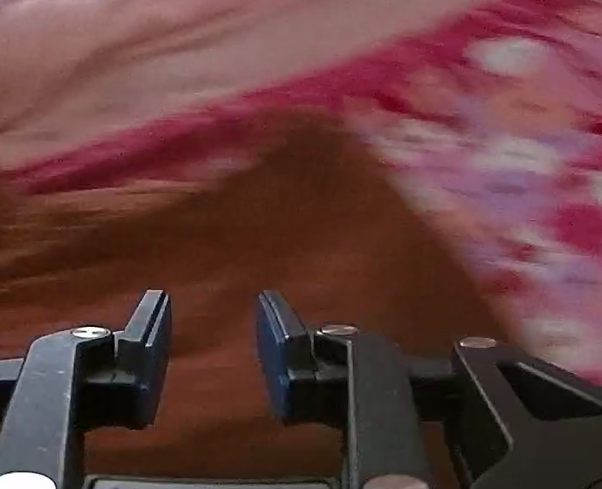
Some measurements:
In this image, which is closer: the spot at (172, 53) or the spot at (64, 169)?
The spot at (64, 169).
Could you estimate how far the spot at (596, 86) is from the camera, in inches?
14.6 inches.
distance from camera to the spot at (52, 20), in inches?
28.4 inches.
